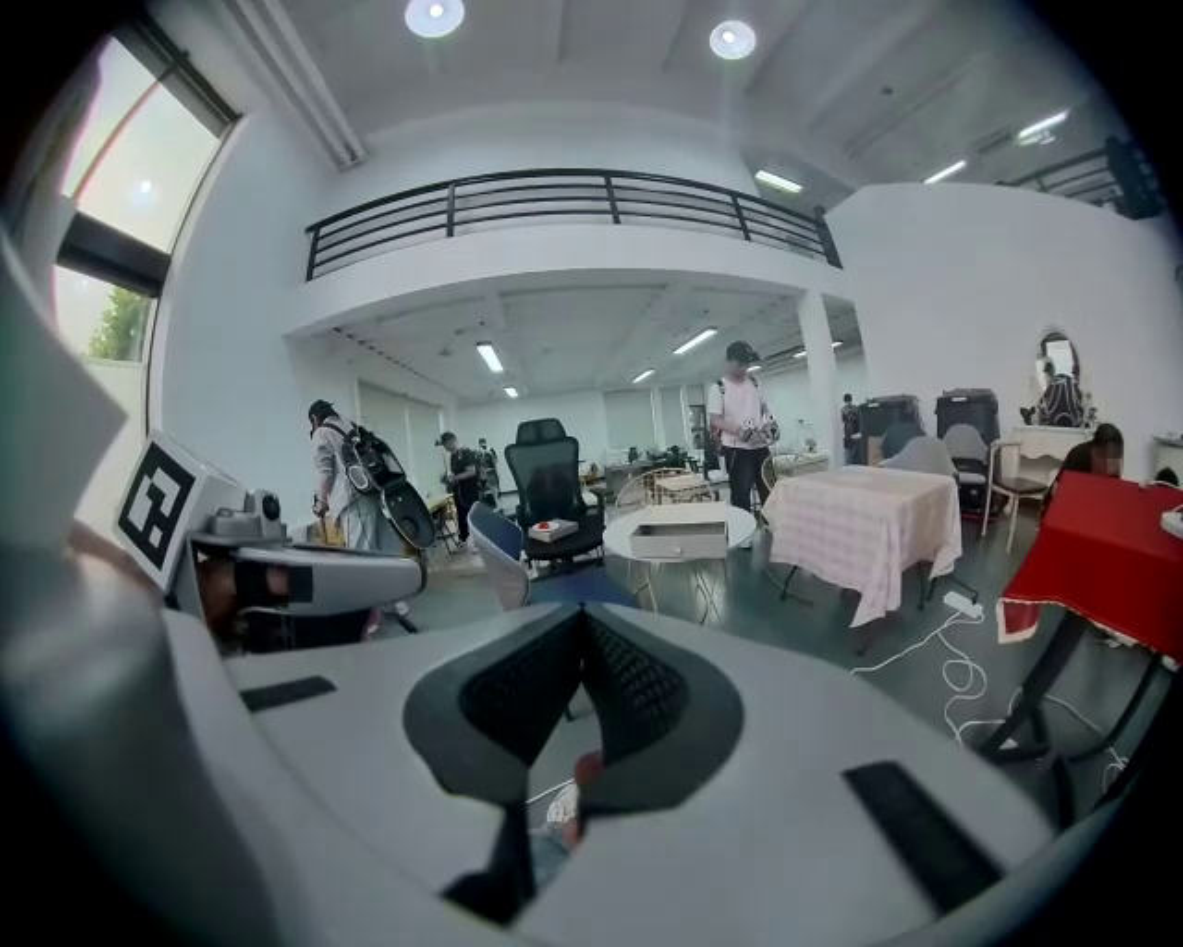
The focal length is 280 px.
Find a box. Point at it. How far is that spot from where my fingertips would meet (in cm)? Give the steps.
Where the fingertips would meet: at (572, 601), depth ≈ 10.7 cm
Box: at (675, 524), depth ≈ 71.7 cm
Ahead = object depth − fingertip depth = 71.7 − 10.7 = 61.0 cm
Right of the fingertips ≈ 23.4 cm
Down from the fingertips ≈ 9.1 cm
Distance = √(ahead² + right² + down²) = √(61.0² + 23.4² + 9.1²) = 66.0 cm
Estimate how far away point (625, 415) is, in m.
5.759
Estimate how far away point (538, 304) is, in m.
2.961
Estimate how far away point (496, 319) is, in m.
2.904
